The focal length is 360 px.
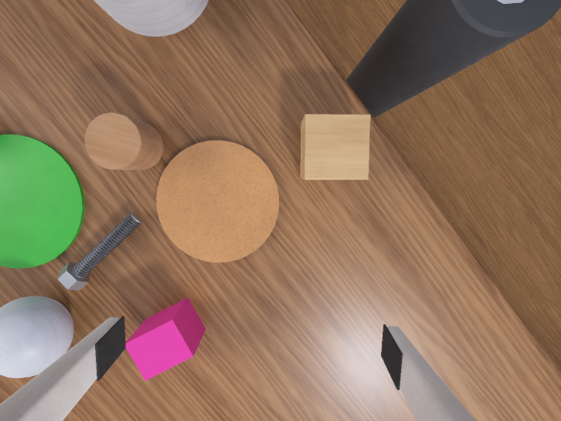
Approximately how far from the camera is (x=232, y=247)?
285 millimetres

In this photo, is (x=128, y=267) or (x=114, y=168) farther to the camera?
(x=128, y=267)

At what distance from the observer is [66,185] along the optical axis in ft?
0.911

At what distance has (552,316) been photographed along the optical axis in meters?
1.120

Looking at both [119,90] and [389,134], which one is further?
[389,134]

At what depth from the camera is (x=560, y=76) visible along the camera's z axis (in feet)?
3.420

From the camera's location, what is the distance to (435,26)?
11.28 inches

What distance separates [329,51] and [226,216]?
894mm

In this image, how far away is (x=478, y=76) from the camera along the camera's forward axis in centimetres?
104.0

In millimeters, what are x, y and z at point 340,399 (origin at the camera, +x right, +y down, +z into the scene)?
(50, 159, 304)

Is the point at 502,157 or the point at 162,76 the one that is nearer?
the point at 162,76

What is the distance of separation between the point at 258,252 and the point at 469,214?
0.986 metres

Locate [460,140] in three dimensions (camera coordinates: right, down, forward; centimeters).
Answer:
(52.8, -20.5, 105.9)

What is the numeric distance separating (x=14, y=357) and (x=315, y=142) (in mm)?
245

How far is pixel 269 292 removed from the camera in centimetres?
29.3

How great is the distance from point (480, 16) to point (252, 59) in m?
0.164

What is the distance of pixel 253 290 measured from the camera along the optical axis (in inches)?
11.52
